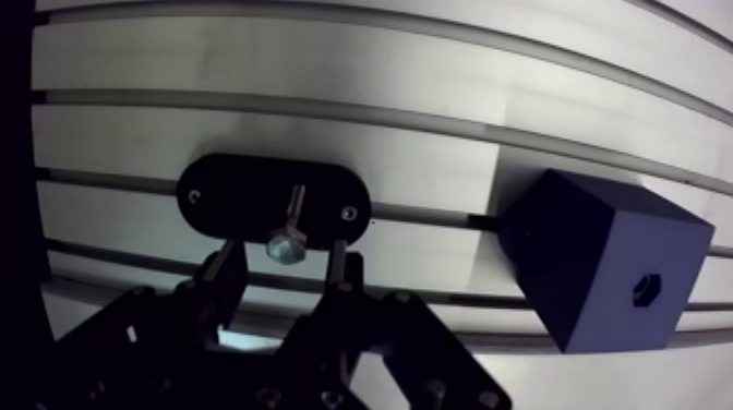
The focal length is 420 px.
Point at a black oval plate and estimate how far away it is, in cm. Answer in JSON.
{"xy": [235, 196], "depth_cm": 20.7}
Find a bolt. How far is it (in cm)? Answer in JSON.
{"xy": [290, 224], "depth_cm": 18.3}
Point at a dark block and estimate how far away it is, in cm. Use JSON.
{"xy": [578, 256], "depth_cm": 17.5}
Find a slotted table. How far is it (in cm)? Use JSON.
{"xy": [326, 97], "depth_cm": 20.2}
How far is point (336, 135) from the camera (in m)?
0.210
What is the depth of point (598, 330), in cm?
17.1
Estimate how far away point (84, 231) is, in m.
0.224
